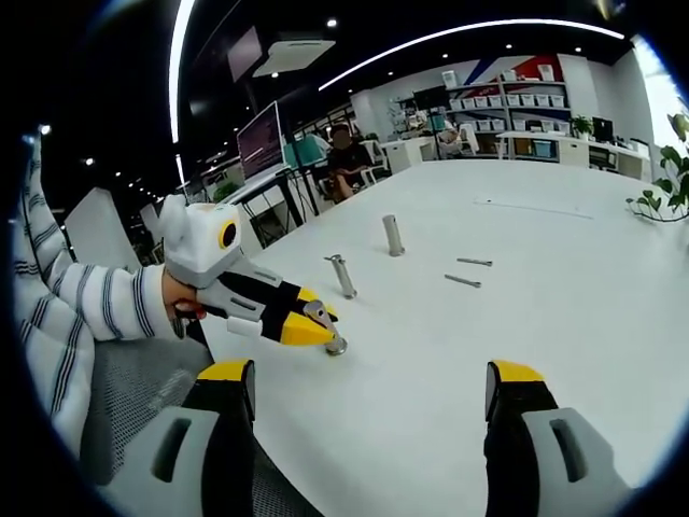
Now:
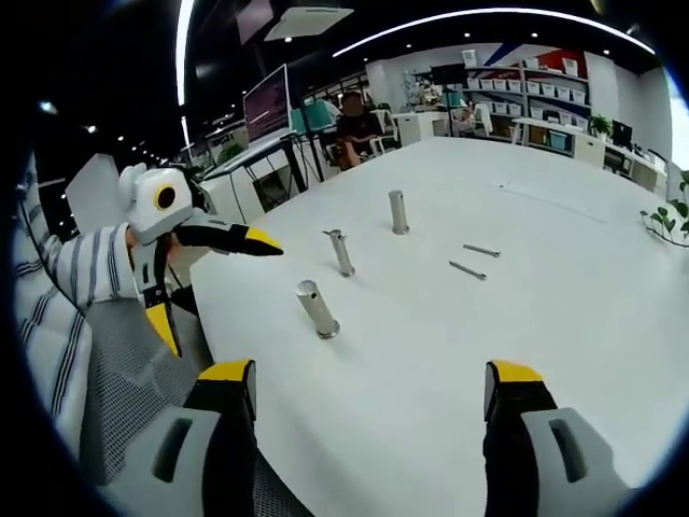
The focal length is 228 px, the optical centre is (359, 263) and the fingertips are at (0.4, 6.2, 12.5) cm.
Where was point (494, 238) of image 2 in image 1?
[486, 249]
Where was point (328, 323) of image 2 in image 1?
[336, 341]
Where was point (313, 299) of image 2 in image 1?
[320, 317]
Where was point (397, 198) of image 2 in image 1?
[391, 222]
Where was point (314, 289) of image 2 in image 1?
[321, 307]
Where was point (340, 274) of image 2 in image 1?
[343, 296]
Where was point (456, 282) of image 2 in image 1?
[452, 294]
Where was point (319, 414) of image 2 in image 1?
[330, 425]
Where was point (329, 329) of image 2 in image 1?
[337, 346]
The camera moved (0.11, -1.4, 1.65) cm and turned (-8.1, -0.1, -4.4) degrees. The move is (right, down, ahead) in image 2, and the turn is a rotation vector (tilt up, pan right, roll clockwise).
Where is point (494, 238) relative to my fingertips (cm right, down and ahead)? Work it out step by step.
Match in image 1: (486, 249)
Lens distortion: too large to triangulate
Depth ≈ 28.6 cm
Right of the camera ≈ 19.5 cm
Down from the camera ≈ -3.6 cm
Offset = (right, down, depth) - fingertips = (19.5, -3.6, 28.6) - (0.4, 6.2, 12.5) = (19.1, -9.8, 16.1) cm
Between the fingers? no
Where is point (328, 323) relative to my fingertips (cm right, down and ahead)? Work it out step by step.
Match in image 1: (336, 341)
Lens distortion: small
Corrected for the turn = (336, 341) rotated by (8.1, 0.1, 4.4) degrees = (333, 305)
Parallax in y = 305 - 323 = -18 px
Pixels from centre = 305 - 263 = 42 px
Depth = (focal length · move down - pixels from centre · move ahead) / parallax = (228 · (-1.4) - 42 · 1.65) / (-18) = (-319.2 - 69.3) / (-18) = -388.5 / (-18) = 21.6 cm
Right of the camera ≈ -3.0 cm
Down from the camera ≈ 5.9 cm
Offset = (right, down, depth) - fingertips = (-3.0, 5.9, 21.6) - (0.4, 6.2, 12.5) = (-3.4, -0.3, 9.1) cm
Between the fingers? no
